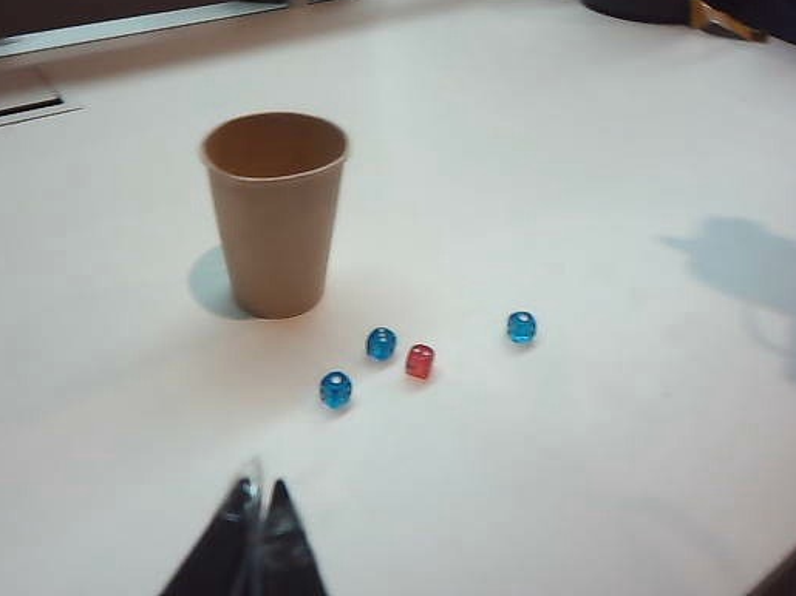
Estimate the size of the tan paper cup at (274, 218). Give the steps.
Actual span: about 11.0 cm
Edge pixels: (274, 113), (274, 317)
Span in pixels = 317 - 113 = 204 px
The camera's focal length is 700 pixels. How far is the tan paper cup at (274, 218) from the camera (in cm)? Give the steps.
Depth = focal length * actual span / span in pixels = 700 * 11.0 / 204 = 37.7 cm
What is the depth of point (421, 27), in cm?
79.3
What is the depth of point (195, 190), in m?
0.49
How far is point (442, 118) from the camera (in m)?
0.59
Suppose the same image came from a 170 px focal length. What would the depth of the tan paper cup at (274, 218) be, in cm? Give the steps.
Depth = focal length * actual span / span in pixels = 170 * 11.0 / 204 = 9.2 cm
